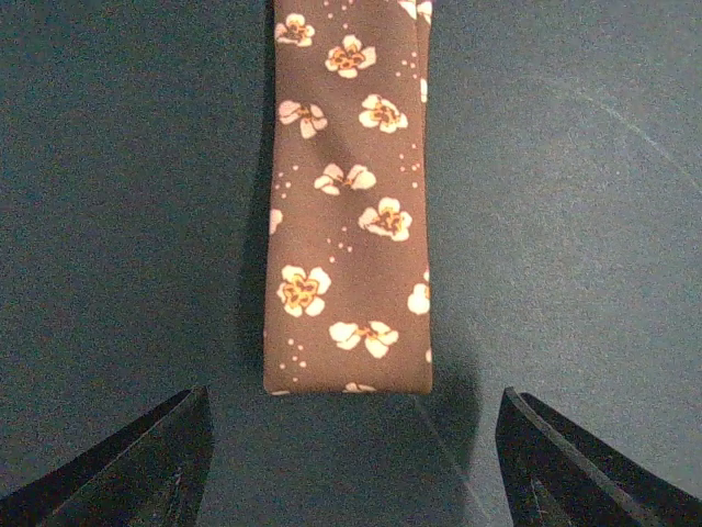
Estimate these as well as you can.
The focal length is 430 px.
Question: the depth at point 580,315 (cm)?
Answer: Around 10.7 cm.

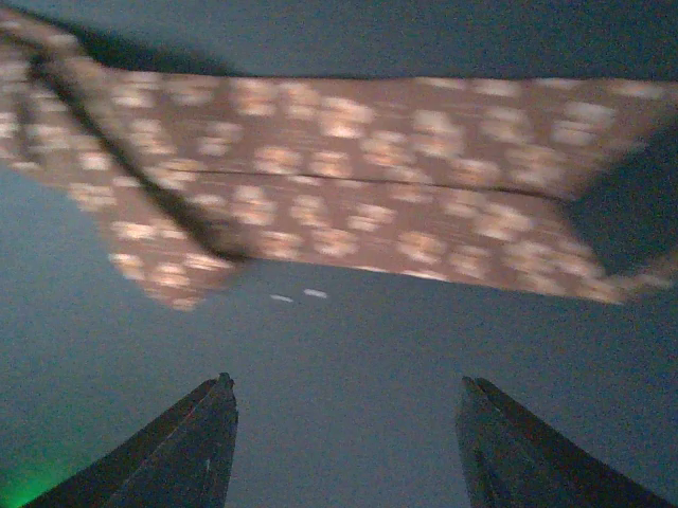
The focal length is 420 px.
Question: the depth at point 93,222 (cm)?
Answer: Around 16.5 cm.

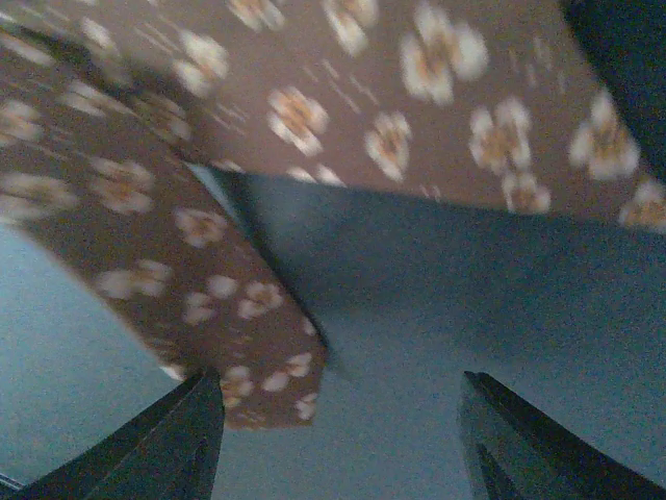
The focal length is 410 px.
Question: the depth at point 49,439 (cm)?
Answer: Around 21.4 cm.

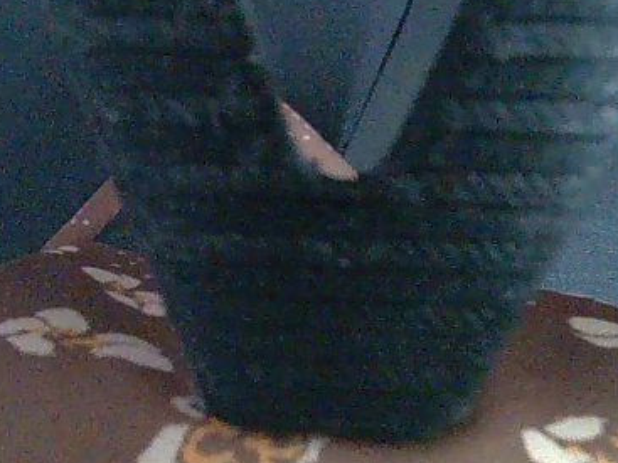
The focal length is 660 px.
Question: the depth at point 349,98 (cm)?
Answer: Around 14.3 cm.

